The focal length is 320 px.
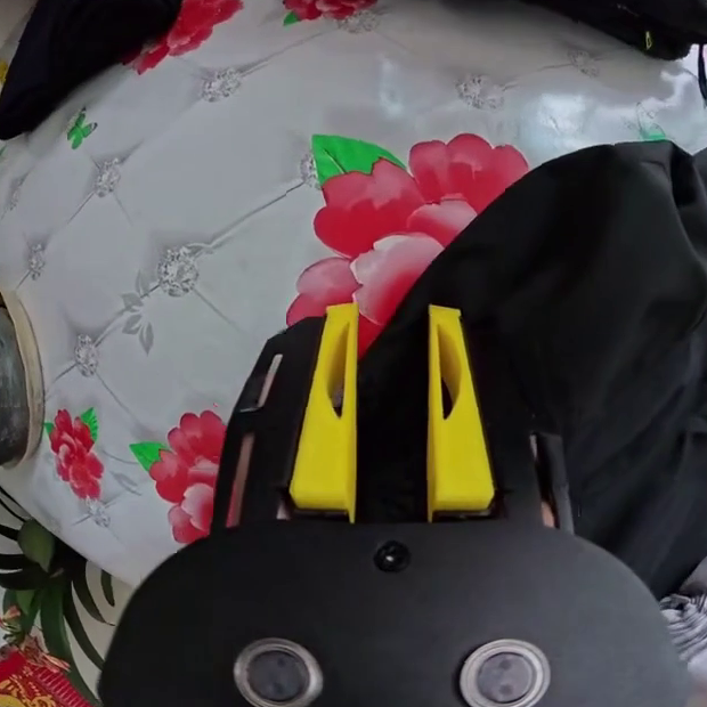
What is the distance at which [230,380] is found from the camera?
206 millimetres

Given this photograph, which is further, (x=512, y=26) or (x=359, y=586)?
(x=512, y=26)

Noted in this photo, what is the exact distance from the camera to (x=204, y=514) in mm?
218

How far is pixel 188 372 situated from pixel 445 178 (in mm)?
214

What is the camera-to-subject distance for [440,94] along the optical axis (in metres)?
0.168

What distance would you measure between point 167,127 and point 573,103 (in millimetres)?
324

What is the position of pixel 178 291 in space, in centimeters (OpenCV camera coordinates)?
(-12.2, -3.9, 20.4)

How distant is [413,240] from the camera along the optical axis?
0.182m

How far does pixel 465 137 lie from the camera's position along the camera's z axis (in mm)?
170

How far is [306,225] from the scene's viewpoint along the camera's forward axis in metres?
0.189

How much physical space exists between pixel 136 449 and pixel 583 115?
0.437 meters

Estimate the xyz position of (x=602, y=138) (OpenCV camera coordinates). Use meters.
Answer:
(0.187, -0.159, 0.157)

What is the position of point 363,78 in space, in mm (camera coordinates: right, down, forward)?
(0, -192, 173)

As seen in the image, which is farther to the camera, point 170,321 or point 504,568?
point 170,321

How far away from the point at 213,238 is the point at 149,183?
3.25 inches

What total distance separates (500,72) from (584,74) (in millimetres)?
85

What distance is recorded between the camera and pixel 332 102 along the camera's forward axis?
6.98 inches

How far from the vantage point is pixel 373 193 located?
0.182 meters

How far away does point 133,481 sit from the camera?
0.736ft

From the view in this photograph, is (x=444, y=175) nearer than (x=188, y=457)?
Yes

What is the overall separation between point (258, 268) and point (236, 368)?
66 mm
